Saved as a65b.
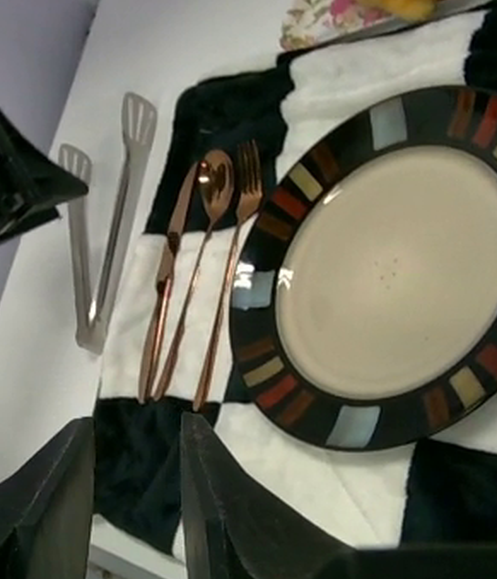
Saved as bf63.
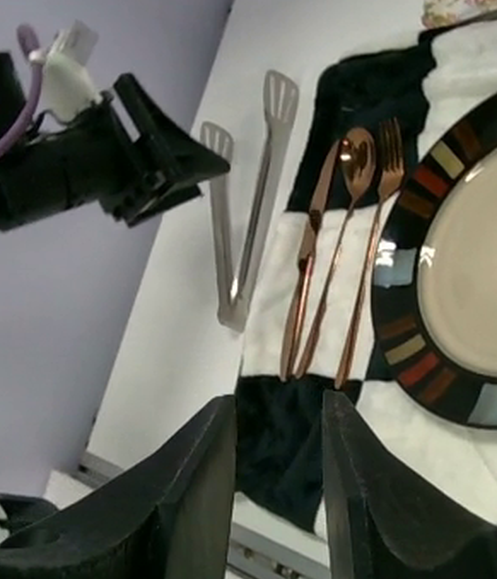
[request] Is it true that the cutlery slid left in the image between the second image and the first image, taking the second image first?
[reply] yes
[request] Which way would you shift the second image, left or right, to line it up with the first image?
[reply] left
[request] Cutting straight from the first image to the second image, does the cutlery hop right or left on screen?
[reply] right
